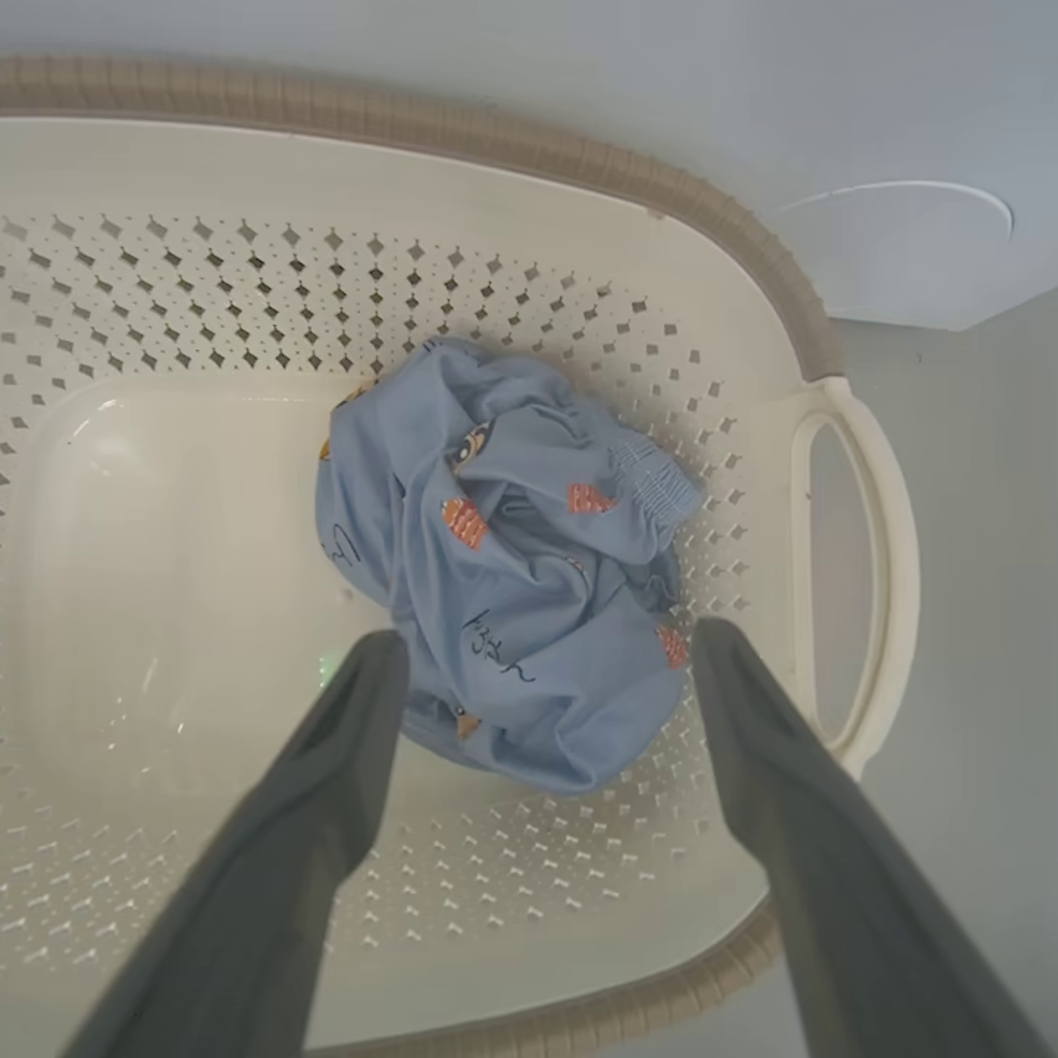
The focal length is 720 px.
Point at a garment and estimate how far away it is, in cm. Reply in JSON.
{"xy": [503, 504], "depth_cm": 24.6}
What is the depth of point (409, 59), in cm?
16.9
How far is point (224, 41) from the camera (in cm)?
15.9
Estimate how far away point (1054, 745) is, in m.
0.39
